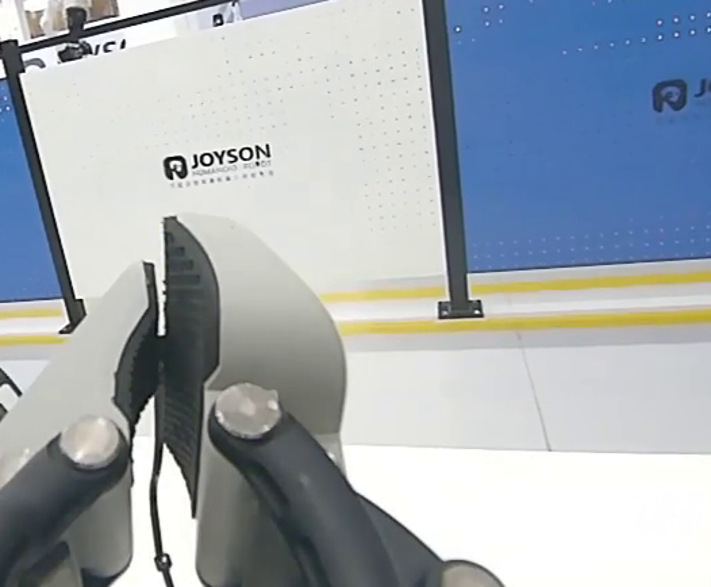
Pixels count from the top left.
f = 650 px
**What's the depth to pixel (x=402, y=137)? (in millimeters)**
Around 2188 millimeters.

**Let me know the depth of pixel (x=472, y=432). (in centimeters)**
About 182.3 centimeters.

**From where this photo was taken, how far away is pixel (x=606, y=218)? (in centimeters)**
Estimated at 221.7 centimeters.

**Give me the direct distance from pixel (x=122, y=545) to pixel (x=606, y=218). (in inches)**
roughly 89.5 inches

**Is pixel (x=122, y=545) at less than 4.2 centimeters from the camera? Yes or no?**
No.

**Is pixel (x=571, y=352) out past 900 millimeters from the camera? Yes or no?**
Yes.

